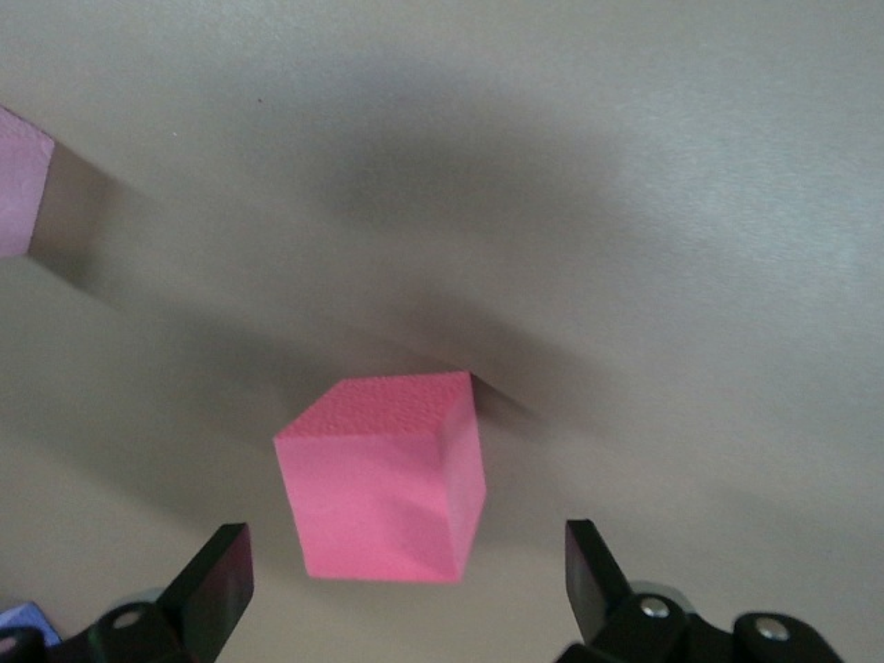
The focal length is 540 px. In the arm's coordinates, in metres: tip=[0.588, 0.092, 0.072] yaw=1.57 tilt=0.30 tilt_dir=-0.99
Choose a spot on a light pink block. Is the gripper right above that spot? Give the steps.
Light pink block: at (25, 148)
Where the gripper would land: (425, 498)
Error right in the image ≈ -0.195 m
Error up in the image ≈ 0.119 m
Image right, in the arm's axes = (cos(yaw), sin(yaw)) = (cos(1.57), sin(1.57)) = (0.001, 1.000)
Image up, in the arm's axes = (-sin(yaw), cos(yaw)) = (-1.000, 0.001)
Move = error right * image right + error up * image up = -0.195 * (0.001, 1.000) + 0.119 * (-1.000, 0.001) = (-0.119, -0.195) m
Goal = tip + move = (0.588, 0.092) + (-0.119, -0.195) = (0.469, -0.103) m
Distance to move = sqrt((-0.119)^2 + (-0.195)^2) = 0.228 m
Lined up (within 0.02 m)? 0.228 >= 0.02, so no
